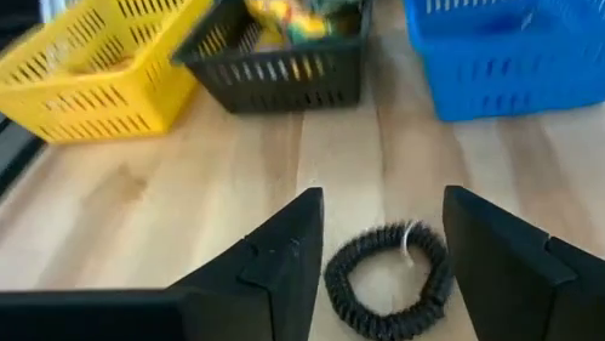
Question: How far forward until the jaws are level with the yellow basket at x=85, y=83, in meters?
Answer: Still 0.121 meters.

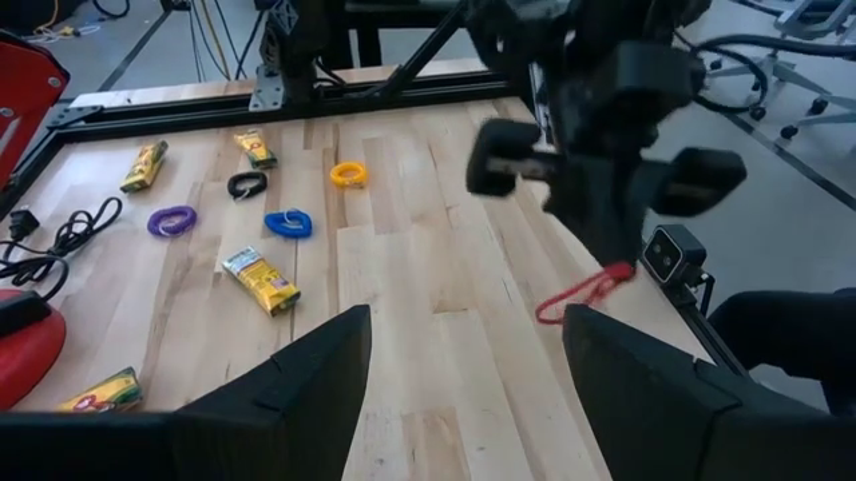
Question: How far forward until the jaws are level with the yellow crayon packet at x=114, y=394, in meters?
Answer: Still 0.176 meters.

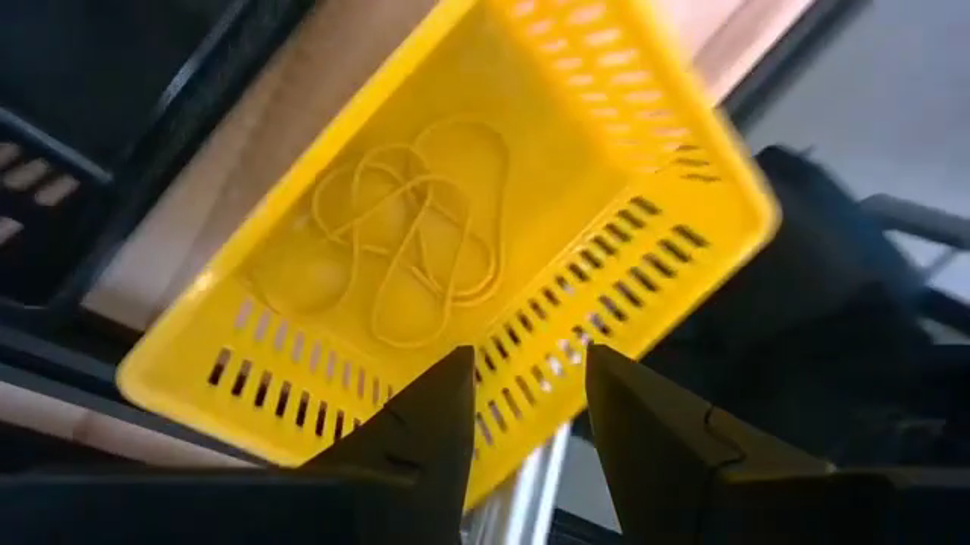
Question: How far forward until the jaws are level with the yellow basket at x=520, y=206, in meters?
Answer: Still 0.086 meters.

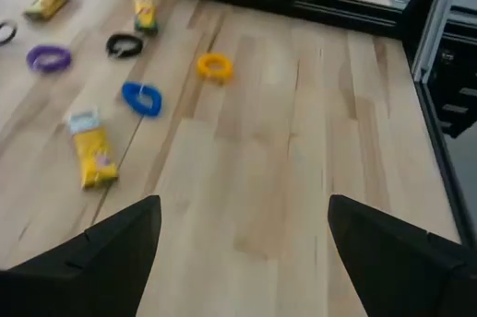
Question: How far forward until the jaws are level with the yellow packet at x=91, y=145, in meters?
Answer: Still 0.188 meters.

